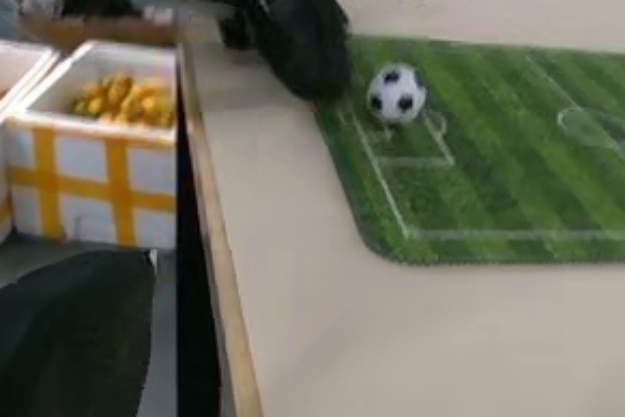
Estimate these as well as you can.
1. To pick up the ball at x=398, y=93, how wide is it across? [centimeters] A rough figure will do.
Just about 2 cm.
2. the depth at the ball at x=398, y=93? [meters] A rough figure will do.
The ball at x=398, y=93 sits about 0.32 m away.
